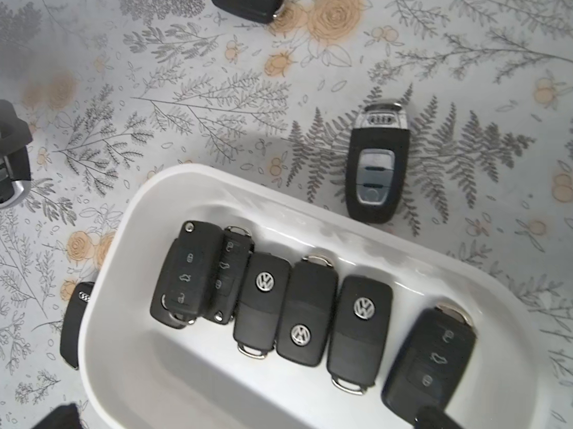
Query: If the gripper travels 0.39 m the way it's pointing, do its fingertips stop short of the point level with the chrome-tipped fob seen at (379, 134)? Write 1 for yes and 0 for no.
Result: 0
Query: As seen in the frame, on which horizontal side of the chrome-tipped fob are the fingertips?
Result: Left
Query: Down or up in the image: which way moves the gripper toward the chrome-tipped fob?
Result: Up
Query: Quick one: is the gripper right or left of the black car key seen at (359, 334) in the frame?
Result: Left
